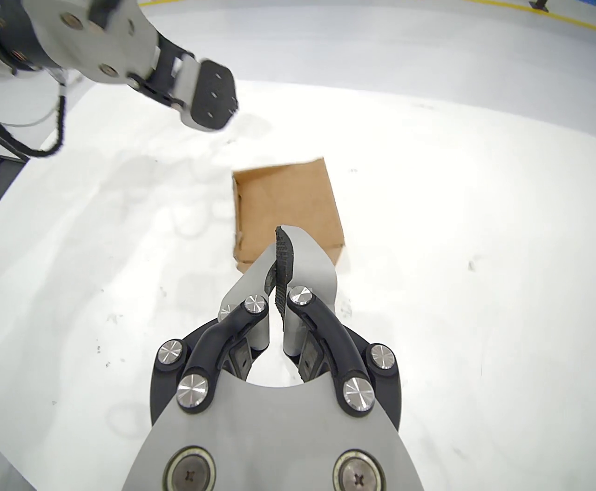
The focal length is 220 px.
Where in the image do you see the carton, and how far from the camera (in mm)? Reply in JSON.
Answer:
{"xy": [288, 209], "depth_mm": 177}

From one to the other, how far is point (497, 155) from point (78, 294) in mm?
536

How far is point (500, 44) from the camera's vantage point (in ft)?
4.101

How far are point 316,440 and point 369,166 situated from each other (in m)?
0.277

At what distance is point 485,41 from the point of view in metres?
1.276

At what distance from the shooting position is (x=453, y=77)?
118.2 cm

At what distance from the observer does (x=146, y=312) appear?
0.800ft

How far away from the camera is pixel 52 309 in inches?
10.35

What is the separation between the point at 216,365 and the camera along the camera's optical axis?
0.066 meters

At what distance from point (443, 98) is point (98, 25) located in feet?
5.205

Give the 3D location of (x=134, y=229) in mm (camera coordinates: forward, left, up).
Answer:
(288, 189, 16)

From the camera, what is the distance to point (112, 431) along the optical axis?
204mm

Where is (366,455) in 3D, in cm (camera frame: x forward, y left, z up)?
(4.7, -2.0, -4.8)

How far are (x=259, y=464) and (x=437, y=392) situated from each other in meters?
0.204

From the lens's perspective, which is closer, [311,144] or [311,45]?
[311,144]

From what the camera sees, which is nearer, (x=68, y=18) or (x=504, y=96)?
(x=68, y=18)

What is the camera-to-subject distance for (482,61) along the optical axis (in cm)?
120.9
